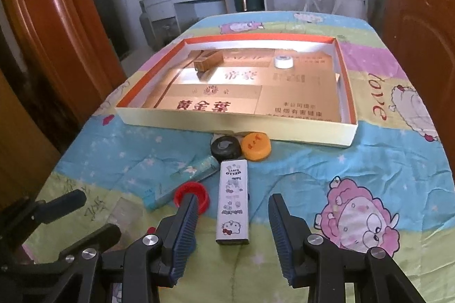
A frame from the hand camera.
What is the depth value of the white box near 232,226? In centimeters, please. 15.6 centimeters
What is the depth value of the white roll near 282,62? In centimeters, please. 29.8 centimeters
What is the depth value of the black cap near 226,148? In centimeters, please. 20.9 centimeters
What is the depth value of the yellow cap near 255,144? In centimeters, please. 20.7 centimeters
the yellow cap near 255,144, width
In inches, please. 1.1 inches
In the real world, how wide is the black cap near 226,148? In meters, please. 0.029 meters
